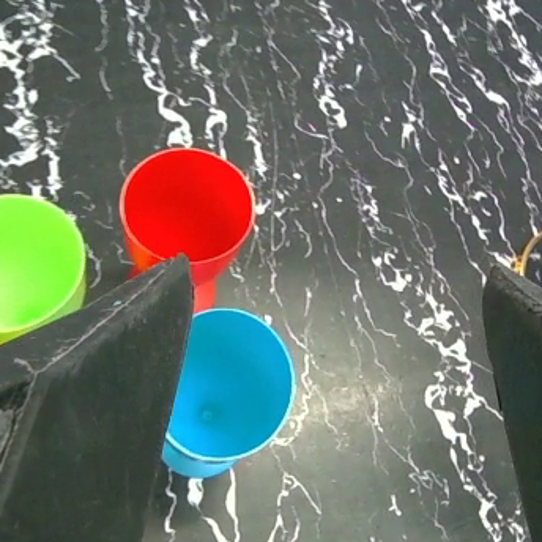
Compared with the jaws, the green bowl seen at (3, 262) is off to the left.
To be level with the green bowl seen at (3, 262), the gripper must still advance 0.13 meters.
